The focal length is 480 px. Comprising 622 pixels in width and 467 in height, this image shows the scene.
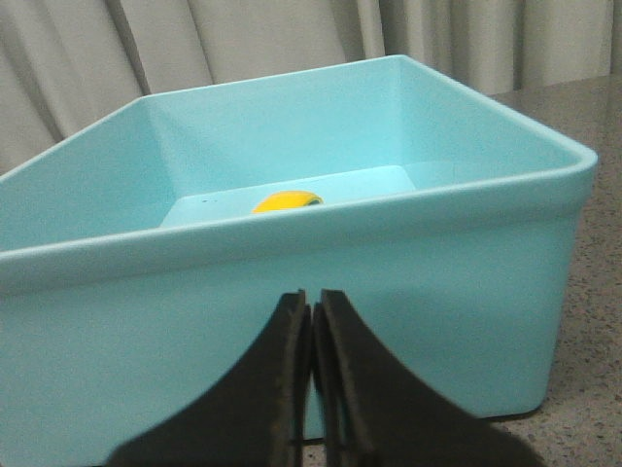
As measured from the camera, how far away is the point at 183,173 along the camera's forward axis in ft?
1.462

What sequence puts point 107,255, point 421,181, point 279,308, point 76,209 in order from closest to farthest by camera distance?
point 279,308, point 107,255, point 76,209, point 421,181

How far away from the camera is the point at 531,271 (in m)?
0.147

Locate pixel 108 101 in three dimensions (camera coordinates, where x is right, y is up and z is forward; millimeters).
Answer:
(-265, 144, 626)

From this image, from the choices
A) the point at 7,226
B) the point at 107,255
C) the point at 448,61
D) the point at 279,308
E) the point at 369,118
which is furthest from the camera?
the point at 448,61

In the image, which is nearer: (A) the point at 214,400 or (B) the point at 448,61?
(A) the point at 214,400

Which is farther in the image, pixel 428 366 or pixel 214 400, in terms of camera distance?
pixel 428 366

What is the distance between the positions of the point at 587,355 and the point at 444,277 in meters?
0.104

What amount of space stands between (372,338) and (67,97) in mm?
653

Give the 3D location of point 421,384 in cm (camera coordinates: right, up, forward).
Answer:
(1.7, -2.7, 7.6)

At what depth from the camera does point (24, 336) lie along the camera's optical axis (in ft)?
0.511

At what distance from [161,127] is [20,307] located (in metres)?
0.297

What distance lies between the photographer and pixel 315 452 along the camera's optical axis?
0.185 meters

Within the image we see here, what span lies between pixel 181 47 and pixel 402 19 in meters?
0.295

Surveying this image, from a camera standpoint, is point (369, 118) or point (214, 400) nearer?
point (214, 400)

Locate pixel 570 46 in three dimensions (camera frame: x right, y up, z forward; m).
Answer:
(0.352, 0.226, 0.656)

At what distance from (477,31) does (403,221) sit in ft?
1.957

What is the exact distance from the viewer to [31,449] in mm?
182

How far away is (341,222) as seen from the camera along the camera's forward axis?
13.9 centimetres

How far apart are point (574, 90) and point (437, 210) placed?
0.571m

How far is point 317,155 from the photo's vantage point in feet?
1.463

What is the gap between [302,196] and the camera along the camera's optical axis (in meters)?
0.314

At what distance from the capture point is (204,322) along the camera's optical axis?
0.512ft
